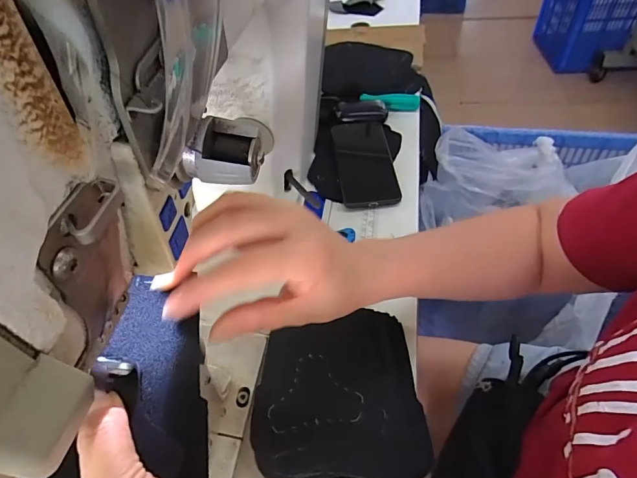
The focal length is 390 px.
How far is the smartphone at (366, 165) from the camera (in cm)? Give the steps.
Edges: (357, 122), (374, 208)
Actual span across the view ≈ 13.0 cm
Span in the image = √((374 - 357)² + (208 - 122)²) = 88 px
Distance from the camera = focal length × actual span / span in the image = 390 × 13.0 / 88 = 57.6 cm
